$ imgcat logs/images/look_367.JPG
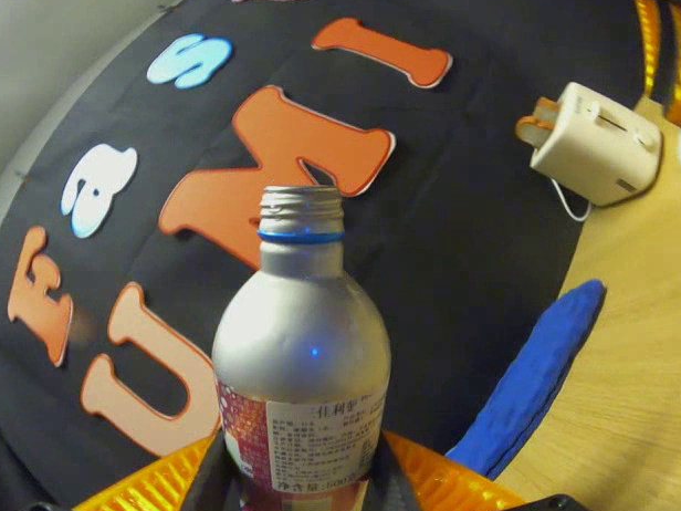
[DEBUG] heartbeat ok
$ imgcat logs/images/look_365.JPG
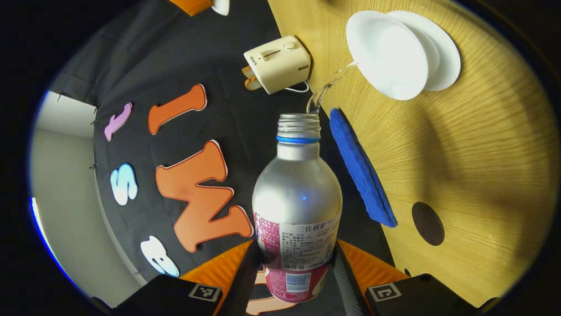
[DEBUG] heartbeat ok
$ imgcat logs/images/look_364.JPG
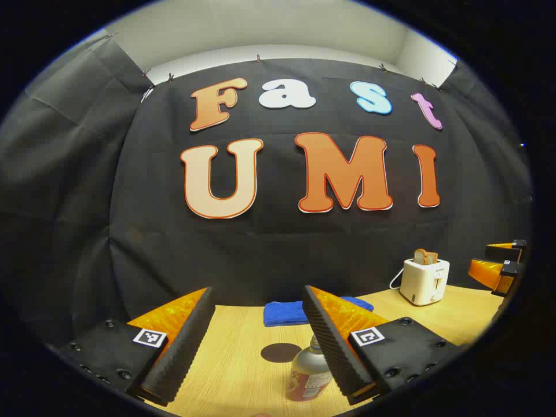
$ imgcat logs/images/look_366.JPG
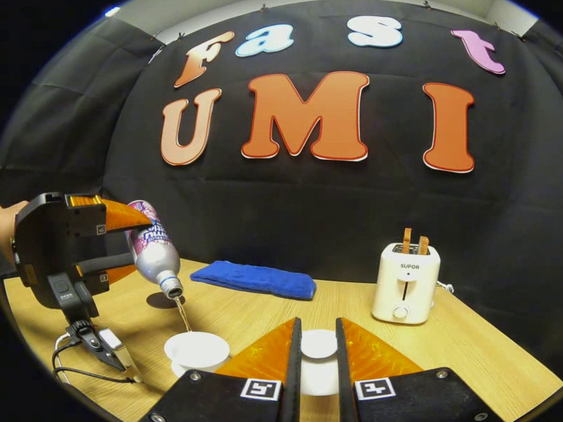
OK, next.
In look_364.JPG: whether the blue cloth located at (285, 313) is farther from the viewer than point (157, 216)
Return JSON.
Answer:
{"estimate": false}
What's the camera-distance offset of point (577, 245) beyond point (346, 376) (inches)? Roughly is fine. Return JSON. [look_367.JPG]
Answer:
{"estimate_in": 16}
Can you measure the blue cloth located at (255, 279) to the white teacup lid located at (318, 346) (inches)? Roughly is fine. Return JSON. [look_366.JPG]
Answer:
{"estimate_in": 22}
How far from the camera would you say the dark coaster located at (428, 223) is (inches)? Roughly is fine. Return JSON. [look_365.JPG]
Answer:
{"estimate_in": 7}
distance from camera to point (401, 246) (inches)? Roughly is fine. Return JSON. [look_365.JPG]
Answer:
{"estimate_in": 12}
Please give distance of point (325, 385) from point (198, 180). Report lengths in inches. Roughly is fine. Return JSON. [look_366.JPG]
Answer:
{"estimate_in": 33}
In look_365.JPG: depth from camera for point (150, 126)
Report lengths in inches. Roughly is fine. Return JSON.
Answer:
{"estimate_in": 23}
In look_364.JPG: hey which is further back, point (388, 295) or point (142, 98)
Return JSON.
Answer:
{"estimate": "point (142, 98)"}
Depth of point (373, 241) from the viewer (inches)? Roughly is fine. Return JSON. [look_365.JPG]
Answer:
{"estimate_in": 16}
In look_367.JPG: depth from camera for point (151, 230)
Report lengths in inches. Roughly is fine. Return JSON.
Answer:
{"estimate_in": 21}
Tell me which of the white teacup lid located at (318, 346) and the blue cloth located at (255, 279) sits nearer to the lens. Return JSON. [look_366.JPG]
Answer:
{"estimate": "white teacup lid"}
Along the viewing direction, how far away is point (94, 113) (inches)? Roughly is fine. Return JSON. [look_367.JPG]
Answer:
{"estimate_in": 26}
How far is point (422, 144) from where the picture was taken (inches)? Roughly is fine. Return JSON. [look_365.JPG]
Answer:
{"estimate_in": 6}
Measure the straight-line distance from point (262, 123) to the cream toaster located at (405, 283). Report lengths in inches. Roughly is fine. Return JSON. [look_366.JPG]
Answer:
{"estimate_in": 26}
